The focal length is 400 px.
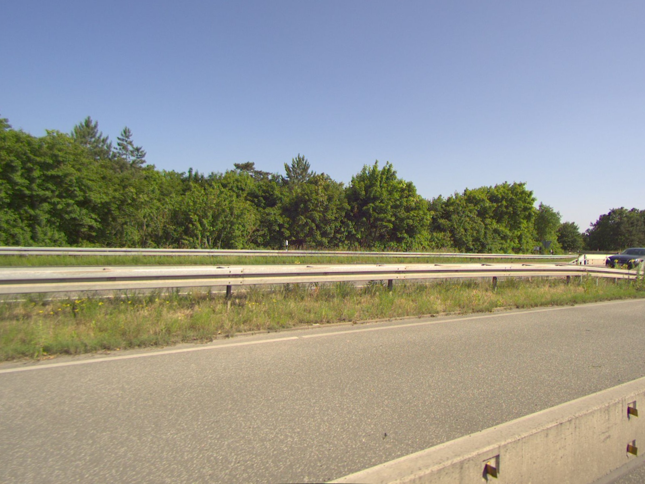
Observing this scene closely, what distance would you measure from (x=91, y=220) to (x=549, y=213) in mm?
54708

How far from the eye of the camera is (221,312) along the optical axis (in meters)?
6.81

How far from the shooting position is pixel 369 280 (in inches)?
403

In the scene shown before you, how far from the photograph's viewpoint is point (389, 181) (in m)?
35.0

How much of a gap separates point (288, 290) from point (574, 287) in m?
8.77

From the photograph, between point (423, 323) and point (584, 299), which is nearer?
point (423, 323)

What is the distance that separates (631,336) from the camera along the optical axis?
6.62 metres

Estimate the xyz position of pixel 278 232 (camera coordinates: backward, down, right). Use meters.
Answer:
(-30.77, -0.67, -3.40)

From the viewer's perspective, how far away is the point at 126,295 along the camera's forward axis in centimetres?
664

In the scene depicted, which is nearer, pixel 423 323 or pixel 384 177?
pixel 423 323

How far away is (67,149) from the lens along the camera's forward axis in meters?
20.4

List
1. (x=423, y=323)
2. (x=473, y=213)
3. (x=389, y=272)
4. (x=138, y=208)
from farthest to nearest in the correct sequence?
(x=473, y=213) > (x=138, y=208) > (x=389, y=272) > (x=423, y=323)

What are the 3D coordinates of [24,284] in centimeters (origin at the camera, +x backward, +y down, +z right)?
(-580, 59, -433)

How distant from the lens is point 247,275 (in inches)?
294

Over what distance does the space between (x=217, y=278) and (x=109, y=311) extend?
1786 millimetres

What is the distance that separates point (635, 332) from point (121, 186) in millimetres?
24856

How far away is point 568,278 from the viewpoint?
1335cm

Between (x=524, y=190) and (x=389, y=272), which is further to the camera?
(x=524, y=190)

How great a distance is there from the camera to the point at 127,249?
19281 millimetres

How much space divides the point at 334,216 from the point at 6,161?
21866mm

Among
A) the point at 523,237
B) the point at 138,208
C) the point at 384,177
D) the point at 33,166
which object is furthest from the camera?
the point at 523,237

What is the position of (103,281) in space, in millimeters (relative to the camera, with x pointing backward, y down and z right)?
(-6275, 595, -3447)

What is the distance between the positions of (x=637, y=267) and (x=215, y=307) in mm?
16821
